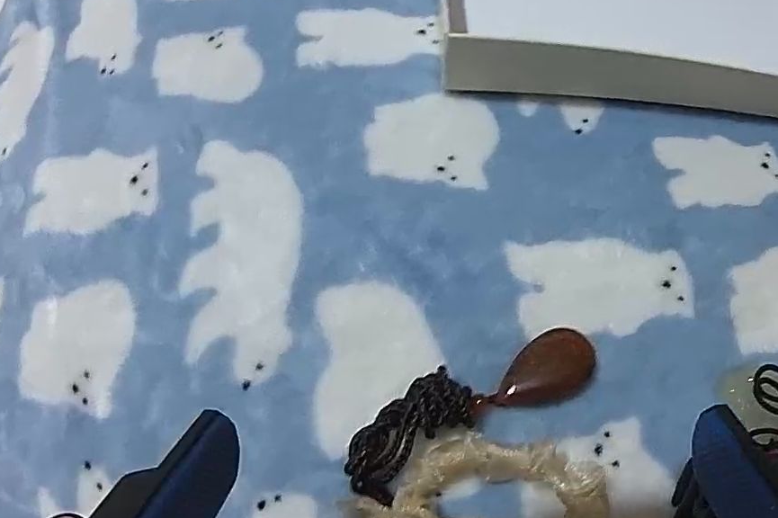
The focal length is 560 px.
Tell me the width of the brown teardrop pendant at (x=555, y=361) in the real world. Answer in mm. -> 23 millimeters
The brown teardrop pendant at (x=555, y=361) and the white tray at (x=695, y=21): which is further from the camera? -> The white tray
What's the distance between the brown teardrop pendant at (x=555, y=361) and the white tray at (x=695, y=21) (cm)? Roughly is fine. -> 23 centimeters
